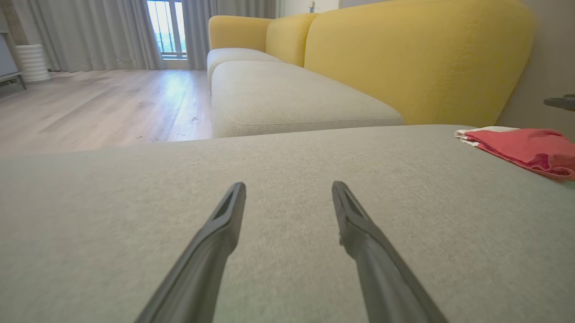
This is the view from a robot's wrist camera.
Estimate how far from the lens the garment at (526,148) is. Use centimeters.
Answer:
31.8cm
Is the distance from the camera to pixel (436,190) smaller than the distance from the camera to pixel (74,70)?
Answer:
yes
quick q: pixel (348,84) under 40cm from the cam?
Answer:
no
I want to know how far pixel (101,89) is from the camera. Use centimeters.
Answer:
200.8cm
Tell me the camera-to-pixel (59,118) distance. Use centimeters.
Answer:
134.1cm
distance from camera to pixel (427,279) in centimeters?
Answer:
14.6cm
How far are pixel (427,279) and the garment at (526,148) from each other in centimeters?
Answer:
33.8cm
